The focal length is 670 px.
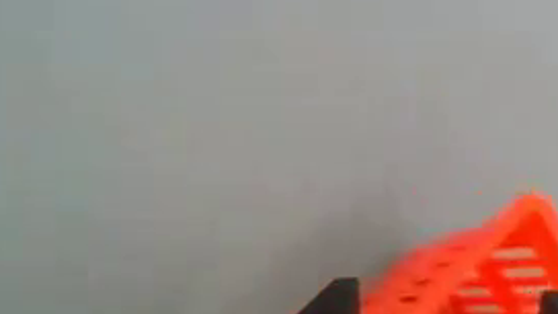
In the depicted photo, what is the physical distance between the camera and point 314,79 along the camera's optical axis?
20.4cm

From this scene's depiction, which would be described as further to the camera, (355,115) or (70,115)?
(355,115)

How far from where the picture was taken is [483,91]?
23.1cm

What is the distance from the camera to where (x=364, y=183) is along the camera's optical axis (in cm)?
20.7

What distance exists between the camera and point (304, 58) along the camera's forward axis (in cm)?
20.3

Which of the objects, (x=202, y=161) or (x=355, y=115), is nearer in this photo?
(x=202, y=161)

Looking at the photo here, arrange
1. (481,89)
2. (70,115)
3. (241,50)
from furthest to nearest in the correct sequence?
(481,89) > (241,50) > (70,115)

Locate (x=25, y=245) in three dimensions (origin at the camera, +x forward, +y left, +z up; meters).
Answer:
(0.168, 0.059, -0.021)

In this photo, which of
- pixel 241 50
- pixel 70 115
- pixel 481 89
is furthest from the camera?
pixel 481 89

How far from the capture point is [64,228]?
0.17 m

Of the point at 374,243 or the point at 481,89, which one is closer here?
the point at 374,243

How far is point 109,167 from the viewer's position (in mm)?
177

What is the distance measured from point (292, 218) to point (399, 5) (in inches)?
3.12

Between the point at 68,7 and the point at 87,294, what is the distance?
71mm

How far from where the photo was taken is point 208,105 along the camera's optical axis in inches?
7.46

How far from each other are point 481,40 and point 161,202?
12.5 centimetres

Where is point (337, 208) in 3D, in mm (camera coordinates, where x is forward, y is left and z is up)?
(202, -18, -16)

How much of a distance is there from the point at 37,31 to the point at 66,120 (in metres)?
0.02

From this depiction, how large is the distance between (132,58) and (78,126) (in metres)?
0.02

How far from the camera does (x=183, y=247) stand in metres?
0.18

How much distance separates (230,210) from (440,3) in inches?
4.03

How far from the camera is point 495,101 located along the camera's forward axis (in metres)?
0.23

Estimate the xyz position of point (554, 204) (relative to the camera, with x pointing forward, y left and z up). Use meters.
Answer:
(0.241, -0.104, -0.017)
